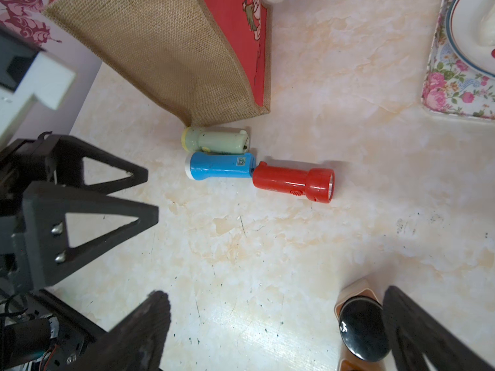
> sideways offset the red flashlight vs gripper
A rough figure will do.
right 11 millimeters
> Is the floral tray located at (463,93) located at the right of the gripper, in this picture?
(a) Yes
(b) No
a
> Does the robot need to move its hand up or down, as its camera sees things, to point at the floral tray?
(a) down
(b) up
b
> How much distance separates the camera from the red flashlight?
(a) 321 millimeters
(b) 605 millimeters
a
